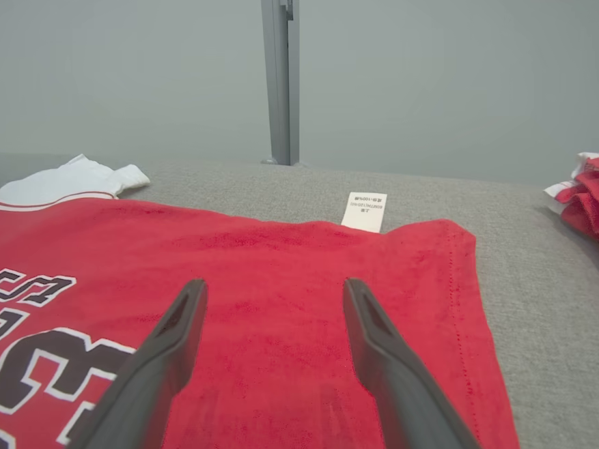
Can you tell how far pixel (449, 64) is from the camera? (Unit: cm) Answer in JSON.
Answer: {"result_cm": 51.9}
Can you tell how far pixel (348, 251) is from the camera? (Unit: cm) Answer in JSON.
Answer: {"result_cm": 21.0}
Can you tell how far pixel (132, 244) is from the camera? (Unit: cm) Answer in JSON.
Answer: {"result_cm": 20.3}
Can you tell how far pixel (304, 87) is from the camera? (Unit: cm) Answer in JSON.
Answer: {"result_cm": 58.7}
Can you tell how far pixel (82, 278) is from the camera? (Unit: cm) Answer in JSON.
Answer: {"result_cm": 17.7}
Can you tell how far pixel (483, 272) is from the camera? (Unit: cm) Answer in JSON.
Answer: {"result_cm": 20.3}
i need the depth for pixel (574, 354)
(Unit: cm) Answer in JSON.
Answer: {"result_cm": 15.6}
